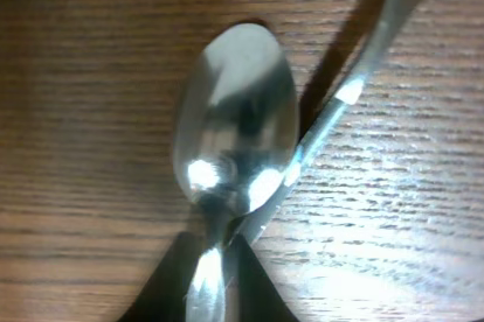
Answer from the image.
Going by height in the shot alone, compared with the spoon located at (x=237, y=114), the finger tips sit lower.
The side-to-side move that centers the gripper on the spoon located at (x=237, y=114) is 0.7 centimeters to the right.
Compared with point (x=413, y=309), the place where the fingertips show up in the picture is higher.
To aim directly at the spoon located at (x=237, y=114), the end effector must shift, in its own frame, up.
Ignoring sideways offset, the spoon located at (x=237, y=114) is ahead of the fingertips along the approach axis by 0.7 centimeters.
